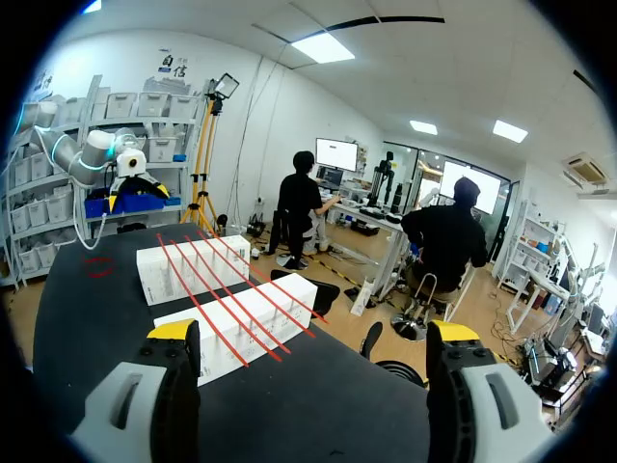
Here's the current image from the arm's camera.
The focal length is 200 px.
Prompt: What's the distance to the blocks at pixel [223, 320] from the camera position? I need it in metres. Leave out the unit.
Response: 0.240

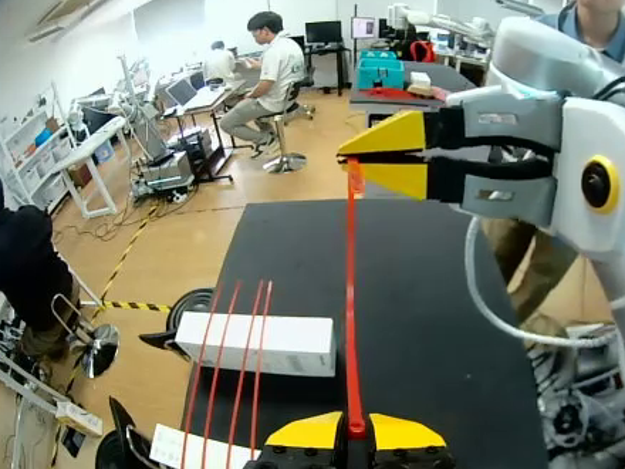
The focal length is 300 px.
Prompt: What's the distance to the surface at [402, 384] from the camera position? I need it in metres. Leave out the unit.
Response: 0.470

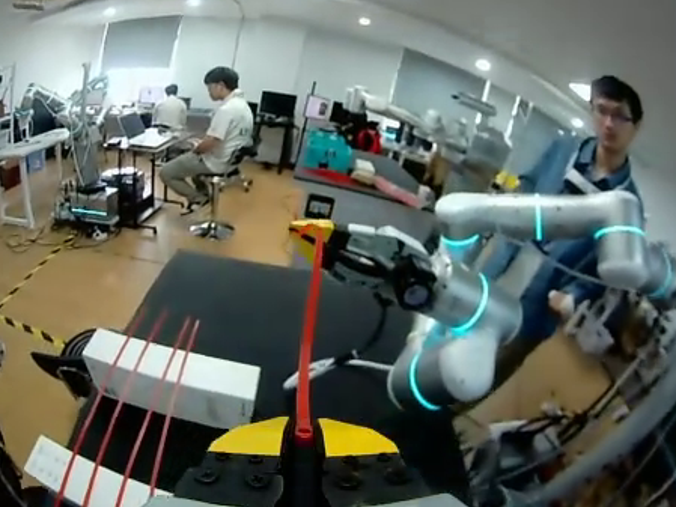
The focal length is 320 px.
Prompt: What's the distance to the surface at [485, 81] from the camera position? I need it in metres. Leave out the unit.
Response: 4.466

